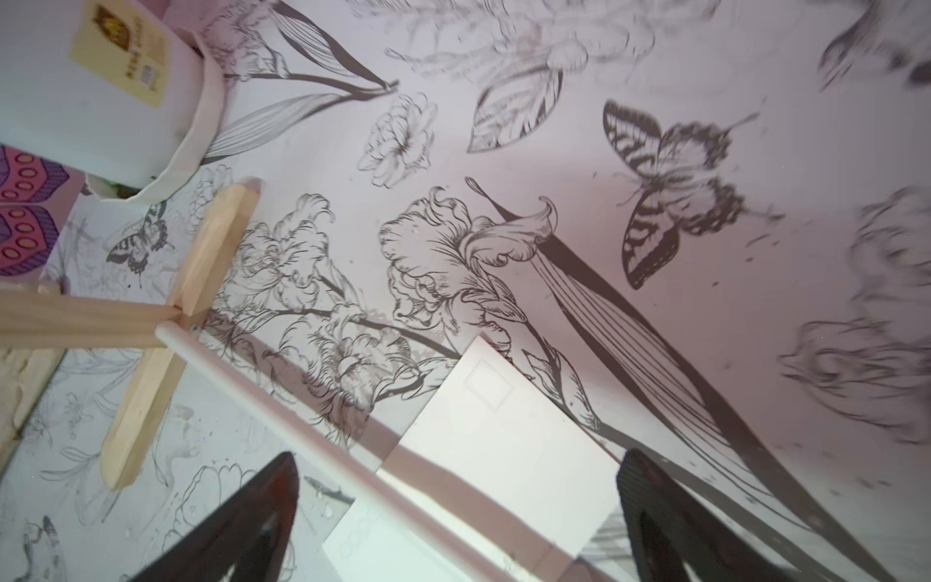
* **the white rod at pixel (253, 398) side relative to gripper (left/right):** left
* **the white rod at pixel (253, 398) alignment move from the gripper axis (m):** left 0.12, down 0.05
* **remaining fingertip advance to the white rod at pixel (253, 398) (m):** 0.08
